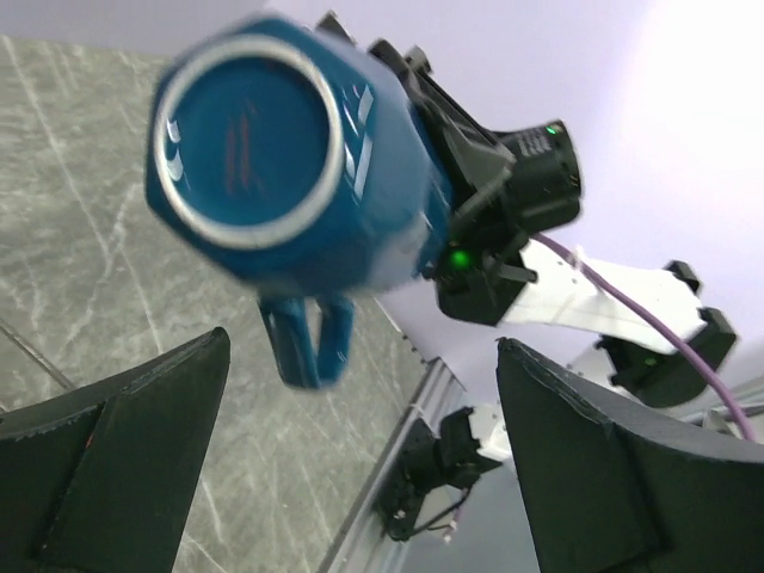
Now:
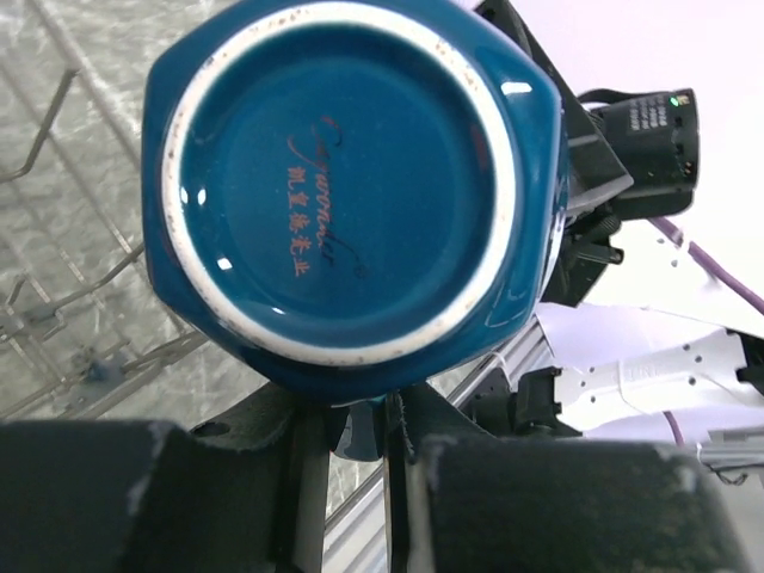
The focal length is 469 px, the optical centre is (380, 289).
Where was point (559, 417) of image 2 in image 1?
[479, 451]
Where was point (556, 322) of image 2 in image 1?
[460, 360]
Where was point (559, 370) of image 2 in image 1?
[471, 409]
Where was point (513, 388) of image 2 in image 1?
[436, 435]
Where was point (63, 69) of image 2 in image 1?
out of view
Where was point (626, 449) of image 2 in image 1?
on the gripper
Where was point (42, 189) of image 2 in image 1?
out of view
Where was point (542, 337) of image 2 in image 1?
[451, 377]
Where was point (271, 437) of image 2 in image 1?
on the gripper
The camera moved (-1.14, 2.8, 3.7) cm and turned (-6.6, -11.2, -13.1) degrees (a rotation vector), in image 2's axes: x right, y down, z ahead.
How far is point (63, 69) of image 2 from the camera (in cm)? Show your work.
Same point in image 1: out of view, so can't triangulate
Depth: about 38.8 cm
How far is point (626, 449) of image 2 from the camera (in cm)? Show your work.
Same point in image 1: it moves with the camera, so can't triangulate
Depth: about 3.6 cm
